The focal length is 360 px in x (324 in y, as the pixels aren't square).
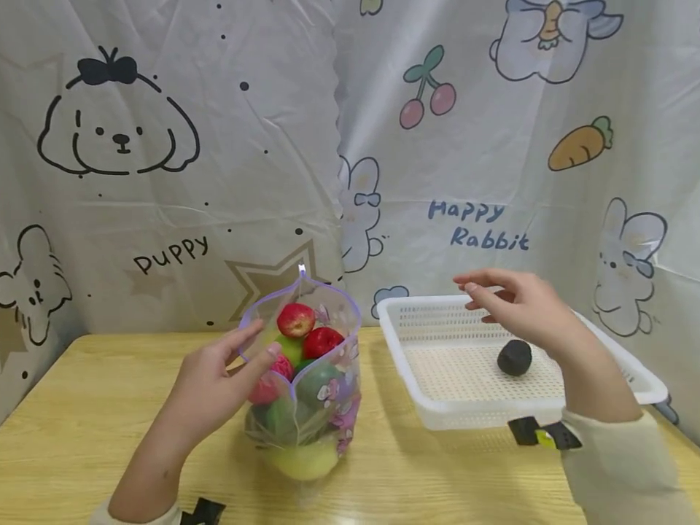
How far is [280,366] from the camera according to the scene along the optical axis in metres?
0.440

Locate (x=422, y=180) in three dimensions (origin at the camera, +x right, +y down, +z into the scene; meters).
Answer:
(0.133, -0.168, 0.689)

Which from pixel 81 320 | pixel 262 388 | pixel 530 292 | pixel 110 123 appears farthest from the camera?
pixel 81 320

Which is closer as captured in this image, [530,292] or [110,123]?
[530,292]

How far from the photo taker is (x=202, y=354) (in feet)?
1.039

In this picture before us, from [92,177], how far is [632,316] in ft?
2.979

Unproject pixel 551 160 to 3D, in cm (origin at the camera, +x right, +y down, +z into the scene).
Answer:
(36.4, -20.5, 70.0)

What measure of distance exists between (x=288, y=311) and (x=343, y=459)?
233 millimetres

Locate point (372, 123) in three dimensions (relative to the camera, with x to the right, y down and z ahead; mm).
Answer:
(35, -249, 594)

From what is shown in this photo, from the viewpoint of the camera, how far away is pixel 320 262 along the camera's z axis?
2.217 ft

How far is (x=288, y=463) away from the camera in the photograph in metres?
0.438

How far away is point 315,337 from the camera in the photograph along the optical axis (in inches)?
18.66

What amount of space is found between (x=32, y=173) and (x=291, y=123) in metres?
0.418

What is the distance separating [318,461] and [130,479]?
0.242 meters

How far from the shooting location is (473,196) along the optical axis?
2.346 ft

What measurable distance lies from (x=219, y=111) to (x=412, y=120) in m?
0.313

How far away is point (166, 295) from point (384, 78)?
22.25 inches

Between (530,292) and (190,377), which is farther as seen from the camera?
(530,292)

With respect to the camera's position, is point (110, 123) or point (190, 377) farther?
point (110, 123)

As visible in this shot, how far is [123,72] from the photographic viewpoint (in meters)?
0.489

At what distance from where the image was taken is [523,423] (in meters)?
0.384

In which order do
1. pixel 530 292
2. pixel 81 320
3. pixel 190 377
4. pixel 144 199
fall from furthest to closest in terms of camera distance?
pixel 81 320, pixel 144 199, pixel 530 292, pixel 190 377

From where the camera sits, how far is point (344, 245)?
0.698 meters
